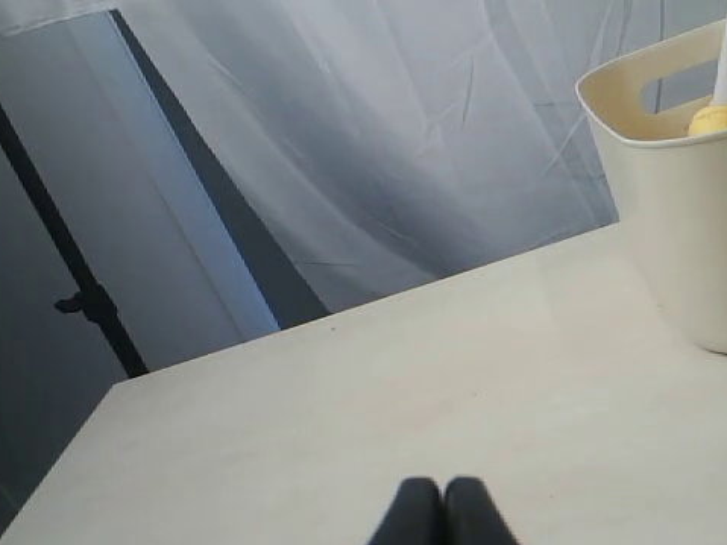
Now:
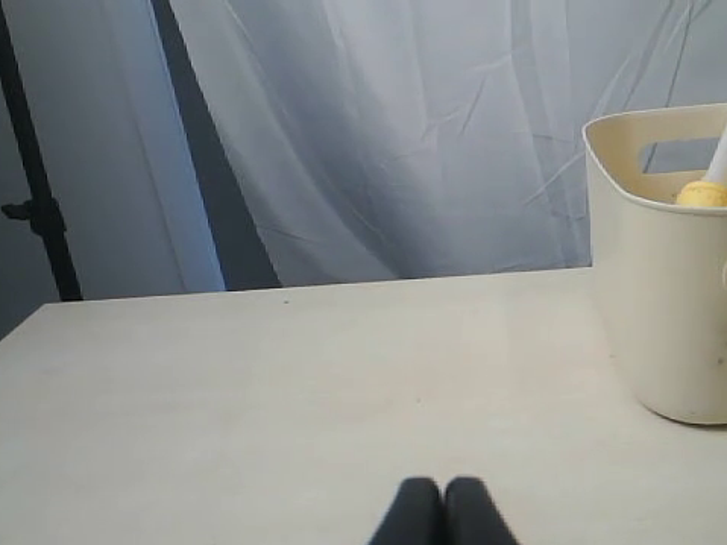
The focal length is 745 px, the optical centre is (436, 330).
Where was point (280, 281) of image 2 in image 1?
[328, 310]
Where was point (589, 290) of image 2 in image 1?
[624, 245]
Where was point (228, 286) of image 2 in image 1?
[281, 326]
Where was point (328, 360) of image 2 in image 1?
[381, 375]
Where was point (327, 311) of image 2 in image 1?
[372, 329]
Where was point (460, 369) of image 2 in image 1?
[510, 354]
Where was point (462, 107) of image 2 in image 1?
[457, 97]
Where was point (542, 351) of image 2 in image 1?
[588, 317]
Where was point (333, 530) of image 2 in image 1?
hidden
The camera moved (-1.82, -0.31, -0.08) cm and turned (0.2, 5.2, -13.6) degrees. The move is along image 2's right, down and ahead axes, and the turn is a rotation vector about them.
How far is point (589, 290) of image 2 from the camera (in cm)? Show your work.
Match in image 1: (624, 245)
Lens distortion: small
Corrected for the turn = (624, 245) rotated by (-0.2, -5.2, 13.6) degrees = (568, 287)
Shift in x = 568 - 589 = -21 px
Pixels from centre = 568 - 436 = 132 px
Depth = (focal length * move right - pixels from centre * move ahead) / shift = (745 * (-1.82) - 132 * (-0.08)) / (-21) = (-1355.9 - (-10.56)) / (-21) = -1345.34 / (-21) = 64.1 cm
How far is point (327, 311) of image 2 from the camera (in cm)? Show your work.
Match in image 1: (372, 329)
Lens distortion: small
Corrected for the turn = (372, 329) rotated by (-0.2, -5.2, 13.6) degrees = (306, 308)
Shift in x = 306 - 327 = -21 px
Pixels from centre = 306 - 436 = -130 px
Depth = (focal length * move right - pixels from centre * move ahead) / shift = (745 * (-1.82) - (-130) * (-0.08)) / (-21) = (-1355.9 - 10.4) / (-21) = -1366.3 / (-21) = 65.1 cm
